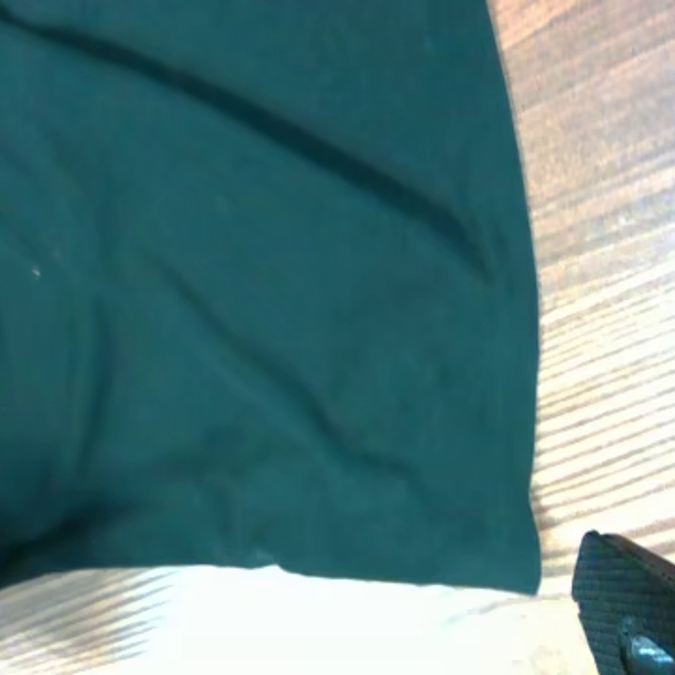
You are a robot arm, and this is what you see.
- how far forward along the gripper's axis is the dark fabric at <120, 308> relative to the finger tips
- Something like 25.5 cm.
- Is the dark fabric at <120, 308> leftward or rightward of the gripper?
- I'd say left.
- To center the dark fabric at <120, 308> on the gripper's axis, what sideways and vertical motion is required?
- Go 10.3 cm left and 6.1 cm down.
